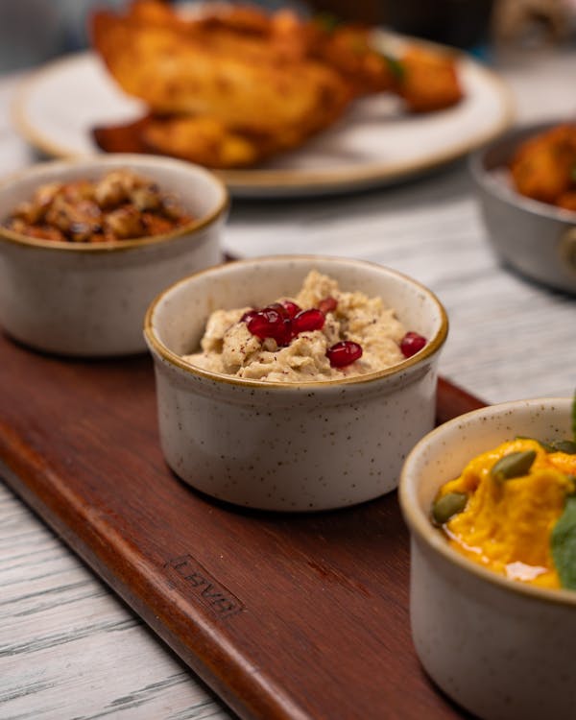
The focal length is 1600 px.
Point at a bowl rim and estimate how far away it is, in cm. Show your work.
Position in the image: (311, 384)
Endpoints: (144, 332), (446, 329)
Size in the image = √((446 - 144)² + (332 - 329)²) = 302 px
Physical size ≈ 9.3 cm
Distance from the camera = focal length × physical size / size in the image = 1600 × 9.3 / 302 = 49.3 cm
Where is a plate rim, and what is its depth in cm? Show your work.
Position in the image: (272, 175)
Endpoints: (14, 125), (506, 129)
Size in the image = √((506 - 14)² + (129 - 125)²) = 492 px
Physical size ≈ 23.8 cm
Distance from the camera = focal length × physical size / size in the image = 1600 × 23.8 / 492 = 77.4 cm
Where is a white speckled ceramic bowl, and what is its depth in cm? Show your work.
Position in the image: (289, 415)
Endpoints: (156, 386), (433, 403)
Size in the image = √((433 - 156)² + (403 - 386)²) = 278 px
Physical size ≈ 8.5 cm
Distance from the camera = focal length × physical size / size in the image = 1600 × 8.5 / 278 = 48.9 cm
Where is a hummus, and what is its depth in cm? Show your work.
Position in the image: (309, 344)
Endpoints: (184, 357), (401, 326)
Size in the image = √((401 - 184)² + (357 - 326)²) = 219 px
Physical size ≈ 7.0 cm
Distance from the camera = focal length × physical size / size in the image = 1600 × 7.0 / 219 = 51.1 cm
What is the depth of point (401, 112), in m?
0.866
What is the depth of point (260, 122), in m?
0.764
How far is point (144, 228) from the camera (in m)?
0.596
